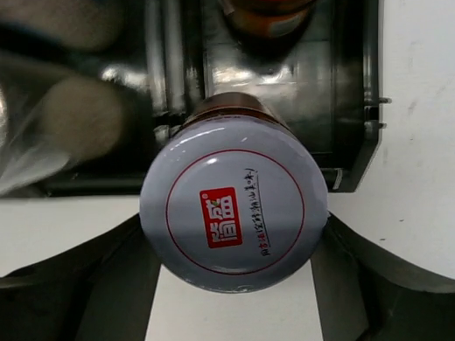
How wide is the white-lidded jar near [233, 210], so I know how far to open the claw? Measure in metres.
Maybe 0.061 metres.
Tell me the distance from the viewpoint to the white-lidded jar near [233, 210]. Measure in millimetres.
Looks like 110 millimetres.
